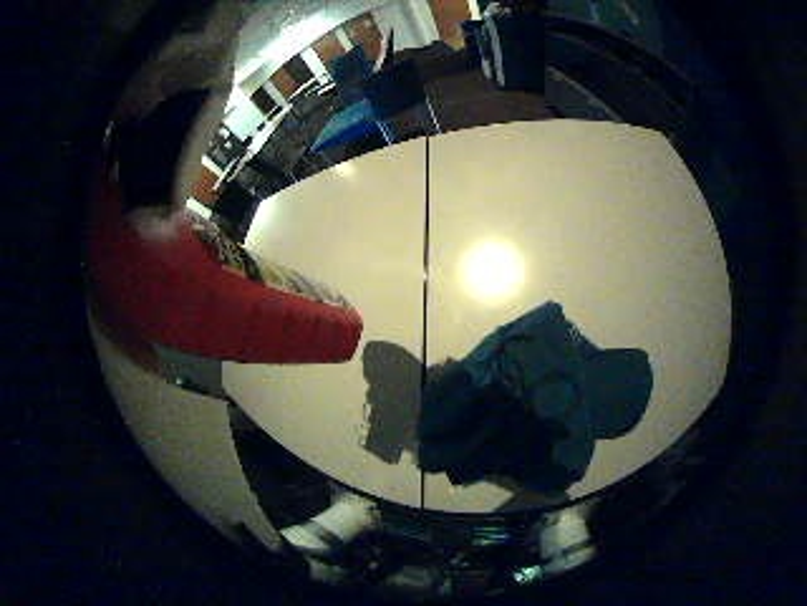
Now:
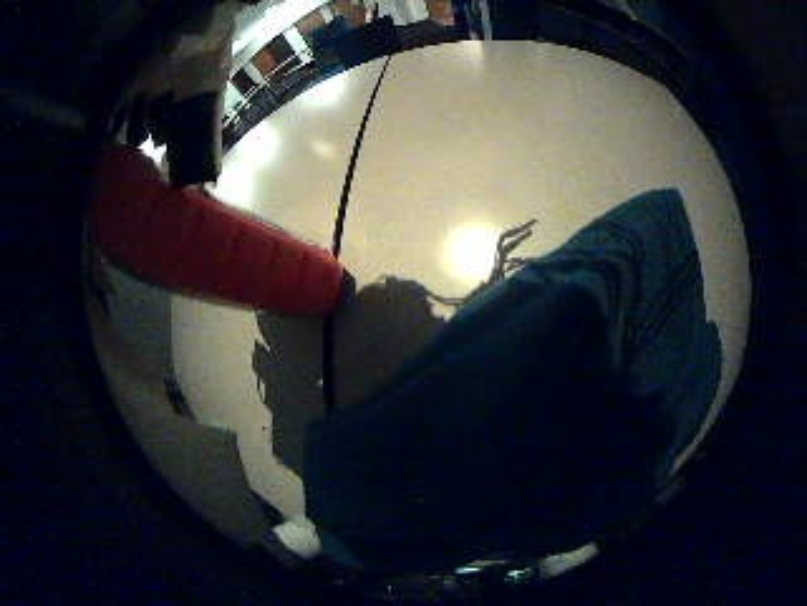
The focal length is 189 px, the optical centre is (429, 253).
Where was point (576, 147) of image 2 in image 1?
[551, 248]
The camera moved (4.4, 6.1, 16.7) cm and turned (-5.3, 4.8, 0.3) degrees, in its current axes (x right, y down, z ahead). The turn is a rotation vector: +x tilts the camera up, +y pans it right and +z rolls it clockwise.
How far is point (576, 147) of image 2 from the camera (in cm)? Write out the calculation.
In image 1: (551, 248)
Lens distortion: too large to triangulate
Estimated depth ≈ 13.3 cm
